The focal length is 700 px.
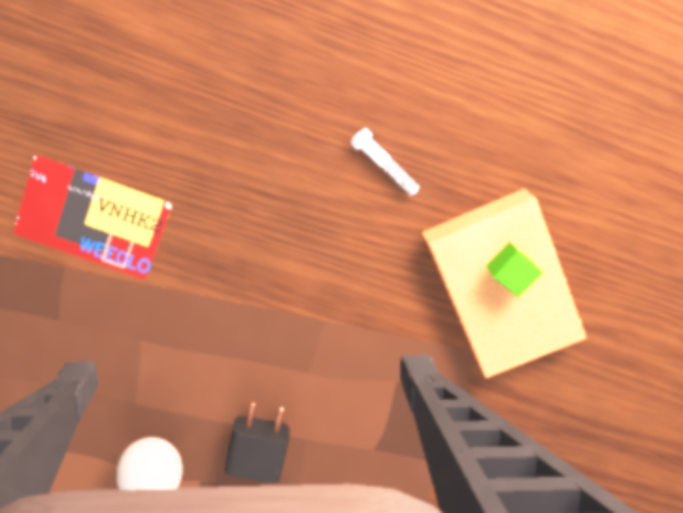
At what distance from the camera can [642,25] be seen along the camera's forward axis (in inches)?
16.04

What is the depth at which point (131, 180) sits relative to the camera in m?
0.417

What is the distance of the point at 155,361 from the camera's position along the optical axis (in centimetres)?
46.1

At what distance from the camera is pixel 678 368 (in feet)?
1.609

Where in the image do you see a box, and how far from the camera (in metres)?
(485, 302), 0.437 metres

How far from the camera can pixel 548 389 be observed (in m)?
0.489

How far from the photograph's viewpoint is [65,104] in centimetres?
39.8

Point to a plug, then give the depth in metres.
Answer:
(257, 447), 0.464 metres

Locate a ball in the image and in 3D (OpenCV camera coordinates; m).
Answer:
[149,464], at (-0.124, 0.134, 0.447)

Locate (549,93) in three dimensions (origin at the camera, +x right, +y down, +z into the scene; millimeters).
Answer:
(122, -96, 417)

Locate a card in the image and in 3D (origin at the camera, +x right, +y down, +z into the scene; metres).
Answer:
[91, 217], at (-0.155, -0.024, 0.423)

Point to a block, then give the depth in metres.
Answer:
(514, 268), 0.408 metres

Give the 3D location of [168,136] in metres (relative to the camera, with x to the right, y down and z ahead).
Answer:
(-0.104, -0.071, 0.409)

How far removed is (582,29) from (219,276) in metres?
0.261

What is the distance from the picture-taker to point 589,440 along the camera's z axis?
19.93 inches

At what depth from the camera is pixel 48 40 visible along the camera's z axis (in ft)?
1.263

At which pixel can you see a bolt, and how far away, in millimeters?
(383,161), 414 millimeters
